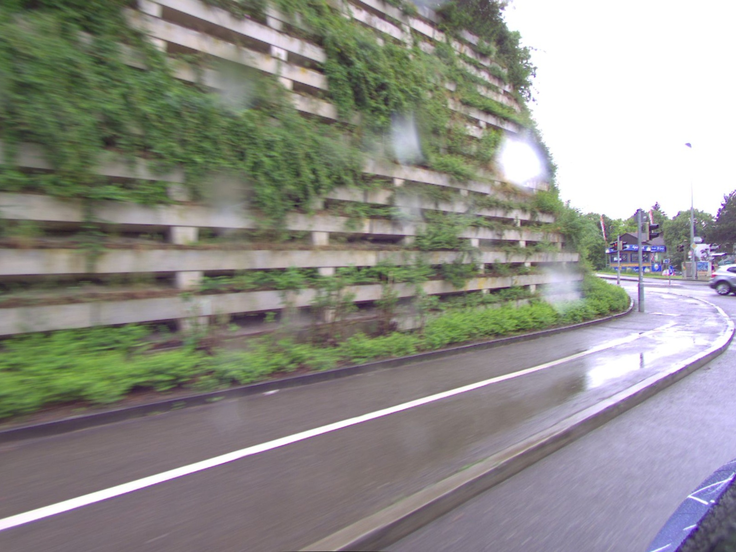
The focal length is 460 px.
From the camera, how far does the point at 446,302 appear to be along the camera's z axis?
9.83 m

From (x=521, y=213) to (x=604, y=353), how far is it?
5902 mm

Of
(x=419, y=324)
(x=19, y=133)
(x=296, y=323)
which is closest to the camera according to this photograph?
(x=19, y=133)

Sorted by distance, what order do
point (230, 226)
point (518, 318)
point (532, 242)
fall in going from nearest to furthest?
point (230, 226)
point (518, 318)
point (532, 242)

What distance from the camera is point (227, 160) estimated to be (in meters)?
6.51

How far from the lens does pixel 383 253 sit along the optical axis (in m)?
8.61

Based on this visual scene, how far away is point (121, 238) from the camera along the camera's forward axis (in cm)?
564

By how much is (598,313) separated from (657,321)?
148cm

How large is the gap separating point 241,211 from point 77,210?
213 cm

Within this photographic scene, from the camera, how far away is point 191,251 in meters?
5.93

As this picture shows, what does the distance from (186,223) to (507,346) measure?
5.85m

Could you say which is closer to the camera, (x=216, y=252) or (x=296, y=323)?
(x=216, y=252)

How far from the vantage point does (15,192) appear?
467 cm

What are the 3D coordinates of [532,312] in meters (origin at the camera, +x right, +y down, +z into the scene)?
(3.73, 0.79, 10.71)

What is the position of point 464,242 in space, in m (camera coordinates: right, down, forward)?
(2.14, -0.72, 10.34)

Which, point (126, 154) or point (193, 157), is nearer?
point (126, 154)

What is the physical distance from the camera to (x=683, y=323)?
12249 mm

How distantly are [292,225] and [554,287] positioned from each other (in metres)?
8.84

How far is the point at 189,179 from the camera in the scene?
610cm

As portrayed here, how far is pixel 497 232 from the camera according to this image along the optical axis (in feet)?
38.6

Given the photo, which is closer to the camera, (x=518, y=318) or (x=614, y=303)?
(x=518, y=318)

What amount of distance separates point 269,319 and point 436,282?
4611 millimetres

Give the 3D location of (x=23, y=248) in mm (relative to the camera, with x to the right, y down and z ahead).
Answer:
(-3628, -282, 4575)
